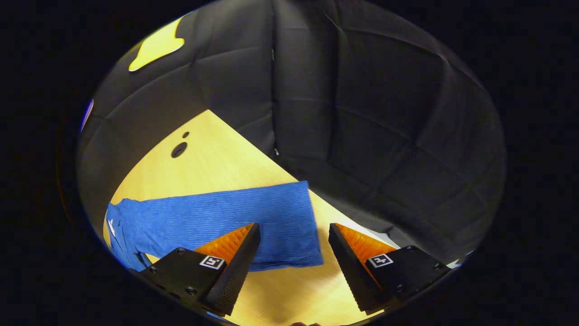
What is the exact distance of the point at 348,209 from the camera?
27.51 inches

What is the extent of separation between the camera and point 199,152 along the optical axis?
0.897 feet

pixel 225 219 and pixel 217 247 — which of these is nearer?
pixel 217 247

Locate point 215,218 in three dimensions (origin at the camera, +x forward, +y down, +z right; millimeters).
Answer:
(176, 85, -107)

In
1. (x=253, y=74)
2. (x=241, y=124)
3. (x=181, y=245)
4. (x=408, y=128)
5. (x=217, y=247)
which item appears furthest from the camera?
(x=241, y=124)

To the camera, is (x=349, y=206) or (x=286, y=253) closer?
(x=286, y=253)

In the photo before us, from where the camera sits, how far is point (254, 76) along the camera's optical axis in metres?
0.466

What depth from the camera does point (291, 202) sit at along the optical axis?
186mm

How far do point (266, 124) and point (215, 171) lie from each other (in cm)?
52.3

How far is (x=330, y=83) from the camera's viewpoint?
0.410 meters

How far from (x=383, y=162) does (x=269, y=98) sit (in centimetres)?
57.5

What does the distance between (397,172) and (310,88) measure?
0.486m

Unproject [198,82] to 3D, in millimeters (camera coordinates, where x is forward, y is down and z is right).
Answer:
(322, -311, -300)

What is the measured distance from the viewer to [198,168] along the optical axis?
0.795 ft

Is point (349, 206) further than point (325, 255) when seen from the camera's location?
Yes

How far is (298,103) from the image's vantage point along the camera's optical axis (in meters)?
0.550

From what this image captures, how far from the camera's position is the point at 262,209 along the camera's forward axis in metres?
0.181

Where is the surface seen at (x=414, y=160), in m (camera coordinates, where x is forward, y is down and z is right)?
(0.359, -0.025, 0.421)

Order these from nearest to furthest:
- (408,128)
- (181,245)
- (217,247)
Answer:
1. (217,247)
2. (181,245)
3. (408,128)

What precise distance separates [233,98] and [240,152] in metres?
0.373

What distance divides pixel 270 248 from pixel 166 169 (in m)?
0.310

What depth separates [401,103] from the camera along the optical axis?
0.290 meters

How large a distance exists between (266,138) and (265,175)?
0.578 m
